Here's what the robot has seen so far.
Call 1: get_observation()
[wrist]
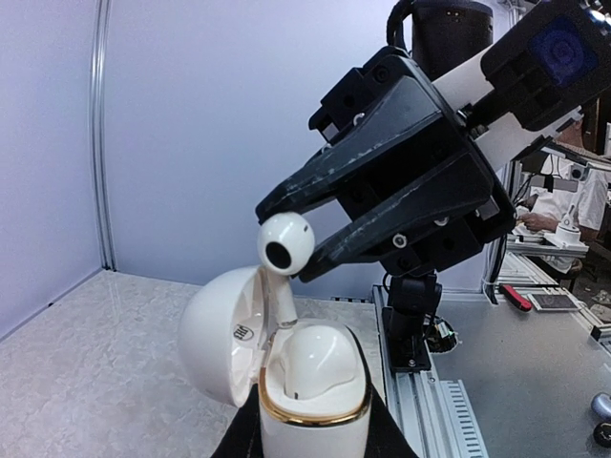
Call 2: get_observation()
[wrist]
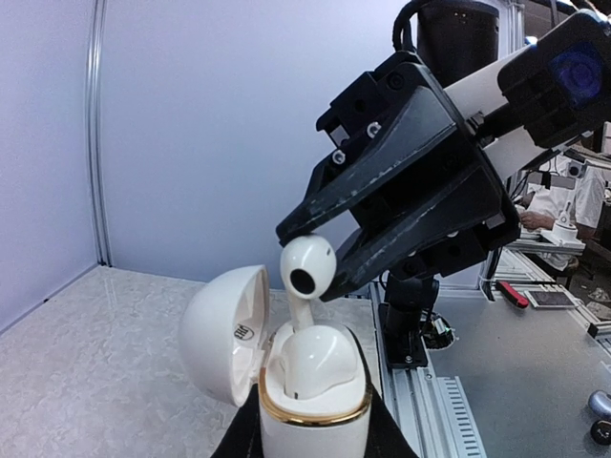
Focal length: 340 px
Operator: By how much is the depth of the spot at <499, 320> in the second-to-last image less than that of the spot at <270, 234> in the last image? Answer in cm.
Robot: 15.3 centimetres
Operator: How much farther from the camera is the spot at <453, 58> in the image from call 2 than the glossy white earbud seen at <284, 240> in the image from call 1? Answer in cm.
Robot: 8.8 centimetres
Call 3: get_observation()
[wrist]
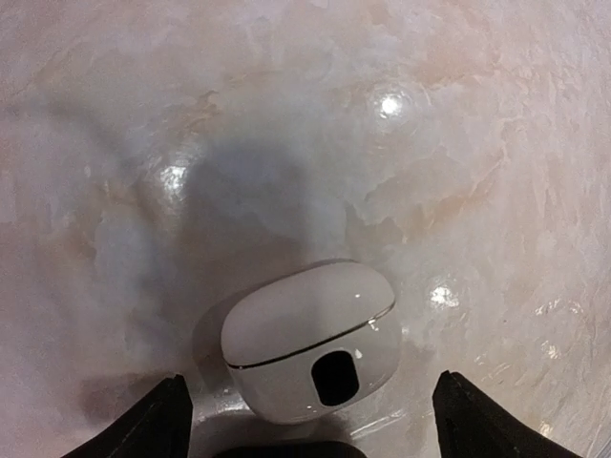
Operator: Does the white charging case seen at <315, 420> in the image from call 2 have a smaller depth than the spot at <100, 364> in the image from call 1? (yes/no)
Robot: yes
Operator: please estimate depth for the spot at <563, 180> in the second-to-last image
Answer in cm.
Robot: 67.2 centimetres
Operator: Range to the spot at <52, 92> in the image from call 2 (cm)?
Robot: 57.9 centimetres
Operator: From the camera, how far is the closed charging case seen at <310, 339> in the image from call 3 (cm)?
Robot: 8.5 centimetres
